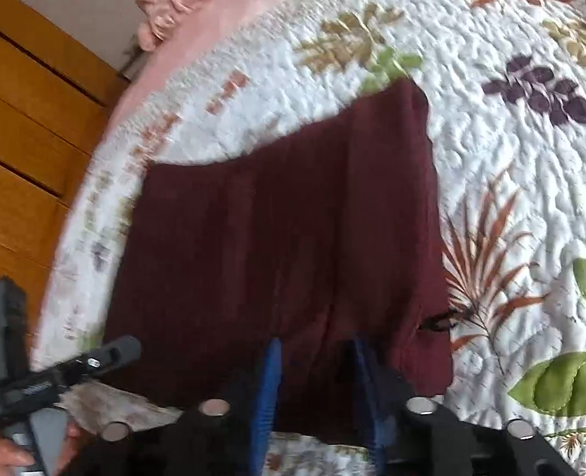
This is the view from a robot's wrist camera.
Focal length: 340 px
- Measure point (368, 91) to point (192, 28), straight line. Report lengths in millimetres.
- Around 913 millimetres.
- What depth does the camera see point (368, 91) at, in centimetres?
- Around 27.2 centimetres.
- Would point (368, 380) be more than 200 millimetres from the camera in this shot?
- No.
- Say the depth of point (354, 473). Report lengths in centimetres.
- Around 14.3 centimetres.
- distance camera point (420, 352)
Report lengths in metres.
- Around 0.140 metres.
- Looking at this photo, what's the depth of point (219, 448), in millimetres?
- Around 65 millimetres.
